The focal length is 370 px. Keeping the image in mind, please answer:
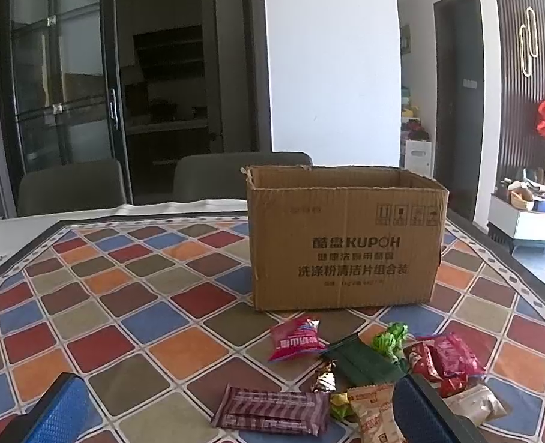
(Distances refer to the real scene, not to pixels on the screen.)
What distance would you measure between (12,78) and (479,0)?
3.27 metres

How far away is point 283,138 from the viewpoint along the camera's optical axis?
1.61 metres

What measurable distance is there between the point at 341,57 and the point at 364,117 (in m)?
0.29

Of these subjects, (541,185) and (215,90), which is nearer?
(215,90)

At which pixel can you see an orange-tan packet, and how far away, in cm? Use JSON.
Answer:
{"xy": [379, 432], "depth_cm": 22.8}

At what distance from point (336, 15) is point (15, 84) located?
5.515ft

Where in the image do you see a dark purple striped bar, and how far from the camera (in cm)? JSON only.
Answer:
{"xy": [274, 409], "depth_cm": 27.1}

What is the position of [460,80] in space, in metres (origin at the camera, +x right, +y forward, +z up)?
(1.785, 3.017, 1.381)

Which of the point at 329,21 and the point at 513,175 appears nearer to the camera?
the point at 329,21

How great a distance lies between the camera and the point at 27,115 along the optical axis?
1.65 meters

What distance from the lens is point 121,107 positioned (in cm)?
164.9

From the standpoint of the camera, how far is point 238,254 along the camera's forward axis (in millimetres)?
598

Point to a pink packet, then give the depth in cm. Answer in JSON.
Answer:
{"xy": [296, 338], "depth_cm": 33.9}

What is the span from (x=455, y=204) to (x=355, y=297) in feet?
10.90

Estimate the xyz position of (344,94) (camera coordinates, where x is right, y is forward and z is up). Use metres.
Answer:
(0.324, 1.554, 0.567)

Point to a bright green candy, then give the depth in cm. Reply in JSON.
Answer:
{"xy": [389, 341], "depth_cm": 34.1}

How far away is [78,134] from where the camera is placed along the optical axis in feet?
5.58

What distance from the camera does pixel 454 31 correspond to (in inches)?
116.24

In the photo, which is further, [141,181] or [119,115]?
[141,181]

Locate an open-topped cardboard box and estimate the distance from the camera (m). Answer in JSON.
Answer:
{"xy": [344, 237], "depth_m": 0.397}

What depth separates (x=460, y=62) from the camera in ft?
9.68

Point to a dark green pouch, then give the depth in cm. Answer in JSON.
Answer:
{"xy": [358, 365], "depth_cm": 32.1}

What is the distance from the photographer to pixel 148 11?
3.08 meters
